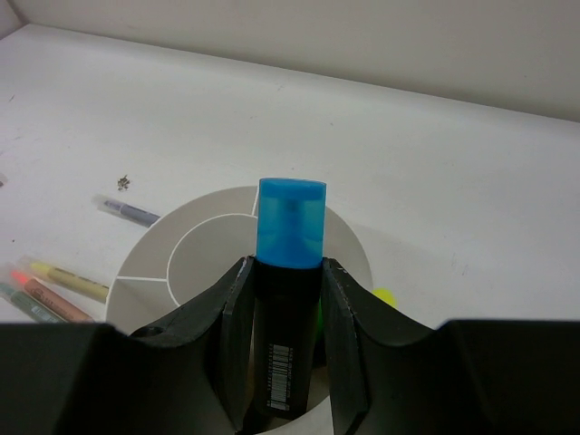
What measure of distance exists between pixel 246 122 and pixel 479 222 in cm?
27.8

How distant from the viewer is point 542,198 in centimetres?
32.5

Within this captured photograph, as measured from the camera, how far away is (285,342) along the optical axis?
0.452ft

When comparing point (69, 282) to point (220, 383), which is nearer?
point (220, 383)

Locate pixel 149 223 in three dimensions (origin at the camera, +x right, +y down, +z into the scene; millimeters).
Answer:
(-134, 7, 345)

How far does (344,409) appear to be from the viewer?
6.5cm

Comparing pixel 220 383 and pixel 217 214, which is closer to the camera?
pixel 220 383

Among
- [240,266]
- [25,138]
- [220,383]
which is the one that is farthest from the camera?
[25,138]

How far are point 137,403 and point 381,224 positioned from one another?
0.30 meters

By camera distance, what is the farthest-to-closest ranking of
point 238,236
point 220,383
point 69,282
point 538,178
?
1. point 538,178
2. point 69,282
3. point 238,236
4. point 220,383

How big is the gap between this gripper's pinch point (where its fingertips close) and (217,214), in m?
0.11

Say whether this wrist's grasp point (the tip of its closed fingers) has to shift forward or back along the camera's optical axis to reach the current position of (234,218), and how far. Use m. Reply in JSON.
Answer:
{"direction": "forward", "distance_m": 0.047}

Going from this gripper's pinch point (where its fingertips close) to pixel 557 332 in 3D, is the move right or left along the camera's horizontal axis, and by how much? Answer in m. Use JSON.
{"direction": "right", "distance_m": 0.025}

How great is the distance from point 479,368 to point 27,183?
1.612 feet

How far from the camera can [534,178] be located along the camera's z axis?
0.34m

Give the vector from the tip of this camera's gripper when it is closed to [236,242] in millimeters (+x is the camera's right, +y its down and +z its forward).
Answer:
(-28, -6, 48)

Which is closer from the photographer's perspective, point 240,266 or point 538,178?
point 240,266

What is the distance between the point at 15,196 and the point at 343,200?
36.1cm

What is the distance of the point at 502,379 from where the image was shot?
3.0cm

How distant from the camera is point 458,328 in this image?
3.3cm

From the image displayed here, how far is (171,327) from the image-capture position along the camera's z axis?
0.254 ft

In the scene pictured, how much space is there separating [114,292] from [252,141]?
25.4cm

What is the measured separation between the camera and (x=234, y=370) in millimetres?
82

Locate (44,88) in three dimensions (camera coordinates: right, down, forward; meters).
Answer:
(-0.365, -0.193, 0.532)

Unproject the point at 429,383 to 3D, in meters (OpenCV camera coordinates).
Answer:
(0.014, 0.017, 0.035)

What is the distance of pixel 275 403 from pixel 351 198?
0.23 m

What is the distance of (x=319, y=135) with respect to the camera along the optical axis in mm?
408
